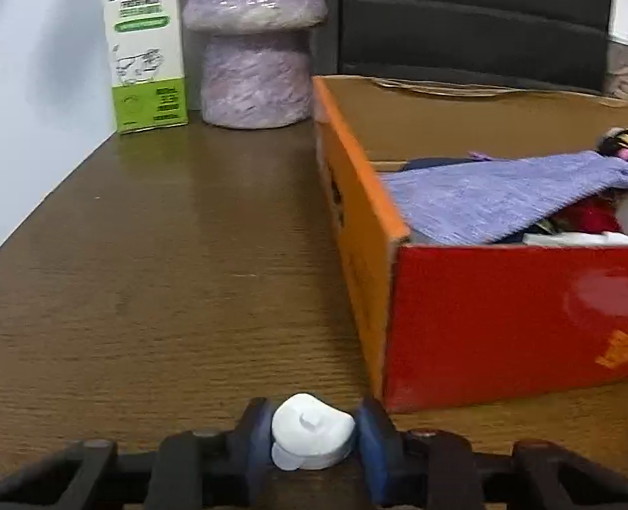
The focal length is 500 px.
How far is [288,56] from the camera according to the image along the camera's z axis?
444 mm

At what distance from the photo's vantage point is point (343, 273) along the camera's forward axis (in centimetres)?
25.8

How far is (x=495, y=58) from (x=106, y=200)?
358 mm

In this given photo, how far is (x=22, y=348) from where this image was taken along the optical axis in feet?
0.678

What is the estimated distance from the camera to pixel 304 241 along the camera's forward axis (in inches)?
11.25

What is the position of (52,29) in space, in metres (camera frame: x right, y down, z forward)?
(-0.320, -0.282, 0.516)

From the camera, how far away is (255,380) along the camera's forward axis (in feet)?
0.638

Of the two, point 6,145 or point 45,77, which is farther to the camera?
point 6,145

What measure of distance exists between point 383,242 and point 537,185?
4.81 inches

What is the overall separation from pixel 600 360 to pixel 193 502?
0.163m

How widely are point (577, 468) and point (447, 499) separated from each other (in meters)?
0.029

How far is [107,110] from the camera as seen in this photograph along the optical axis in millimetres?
572

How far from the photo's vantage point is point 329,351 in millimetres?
209

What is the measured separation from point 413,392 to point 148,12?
0.425m

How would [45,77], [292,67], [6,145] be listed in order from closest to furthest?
[292,67] < [45,77] < [6,145]

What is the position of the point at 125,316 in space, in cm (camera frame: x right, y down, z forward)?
(-9.0, 2.9, 22.8)

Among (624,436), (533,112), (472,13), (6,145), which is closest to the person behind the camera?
(624,436)

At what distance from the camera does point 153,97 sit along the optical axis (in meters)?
0.466

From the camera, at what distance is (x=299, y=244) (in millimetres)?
284

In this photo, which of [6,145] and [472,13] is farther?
[6,145]

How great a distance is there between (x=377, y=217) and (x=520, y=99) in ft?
0.850

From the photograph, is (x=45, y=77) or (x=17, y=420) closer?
(x=17, y=420)

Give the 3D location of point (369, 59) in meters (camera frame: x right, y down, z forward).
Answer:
(0.050, -0.177, 0.430)
